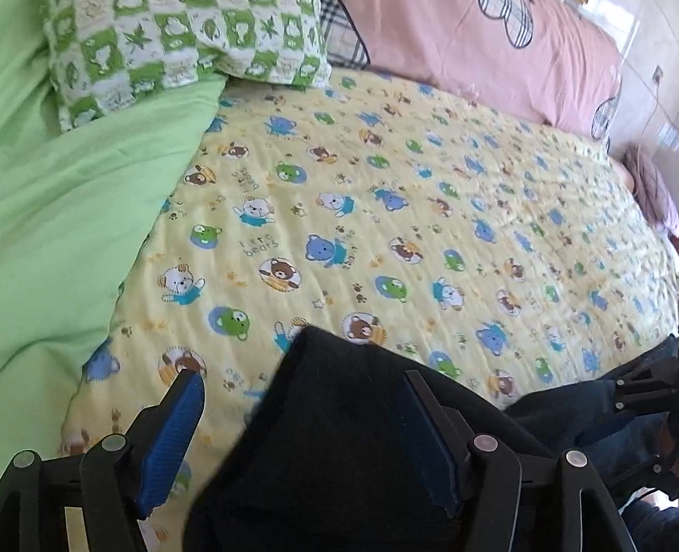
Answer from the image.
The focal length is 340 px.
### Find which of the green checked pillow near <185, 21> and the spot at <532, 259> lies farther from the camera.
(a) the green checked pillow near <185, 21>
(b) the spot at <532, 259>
b

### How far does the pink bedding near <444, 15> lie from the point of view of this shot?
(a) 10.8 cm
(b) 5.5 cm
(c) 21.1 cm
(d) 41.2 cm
d

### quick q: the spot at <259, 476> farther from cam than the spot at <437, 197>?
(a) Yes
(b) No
b

